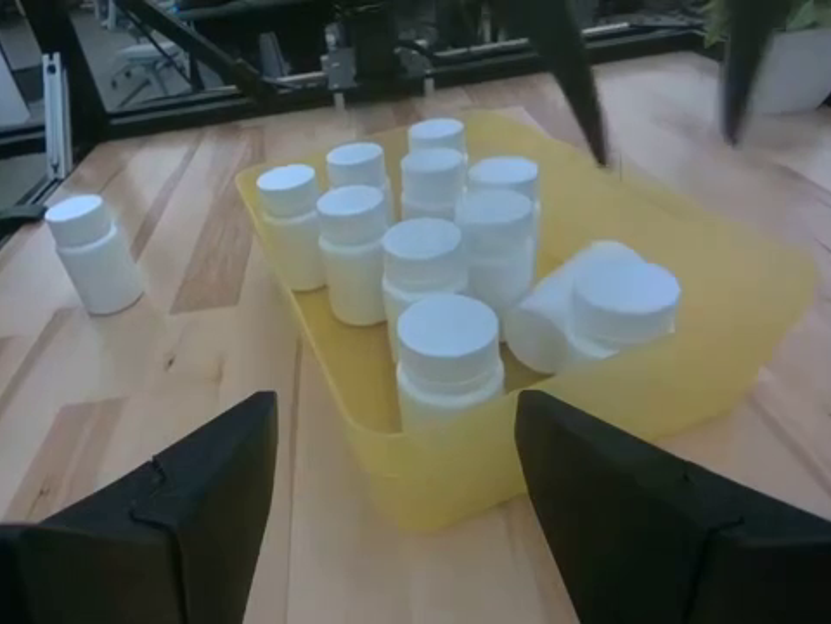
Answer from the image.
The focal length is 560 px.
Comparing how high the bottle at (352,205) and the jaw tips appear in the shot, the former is higher.
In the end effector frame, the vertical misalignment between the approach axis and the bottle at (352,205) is 0.7 cm up.
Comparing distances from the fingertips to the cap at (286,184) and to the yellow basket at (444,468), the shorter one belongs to the yellow basket.
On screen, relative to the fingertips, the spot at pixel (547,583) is lower.
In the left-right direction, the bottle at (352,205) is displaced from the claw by 0.8 cm to the left.
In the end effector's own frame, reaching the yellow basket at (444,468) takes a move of 2.2 cm to the right, 6.0 cm down and 6.4 cm forward.
